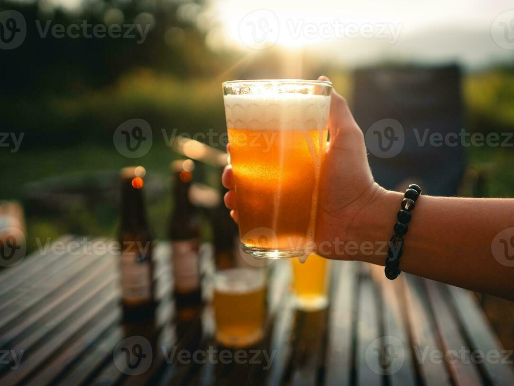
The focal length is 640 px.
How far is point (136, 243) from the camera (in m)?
0.673
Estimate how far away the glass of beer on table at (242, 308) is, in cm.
62.4
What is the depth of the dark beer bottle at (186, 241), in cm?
70.4
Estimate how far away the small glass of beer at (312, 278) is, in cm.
72.2
